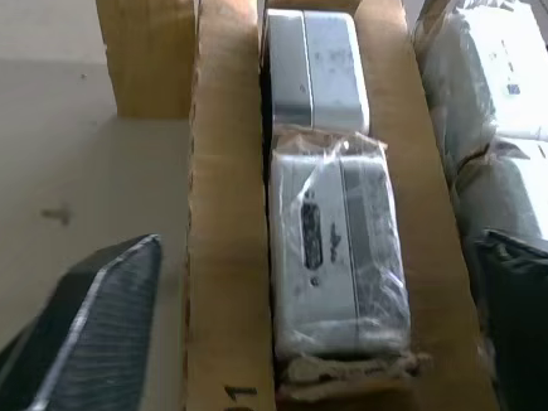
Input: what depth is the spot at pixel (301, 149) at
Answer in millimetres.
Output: The depth is 111 mm.
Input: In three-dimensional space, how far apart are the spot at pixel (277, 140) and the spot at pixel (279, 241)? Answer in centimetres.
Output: 2.6 cm
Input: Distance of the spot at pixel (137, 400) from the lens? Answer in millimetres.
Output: Roughly 88 mm.
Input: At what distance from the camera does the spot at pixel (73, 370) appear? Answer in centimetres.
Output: The camera is 6.1 cm from the spot at pixel (73, 370).
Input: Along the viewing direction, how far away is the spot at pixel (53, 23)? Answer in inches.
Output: The spot at pixel (53, 23) sits about 7.3 in away.
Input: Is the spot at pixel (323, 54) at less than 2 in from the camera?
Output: No
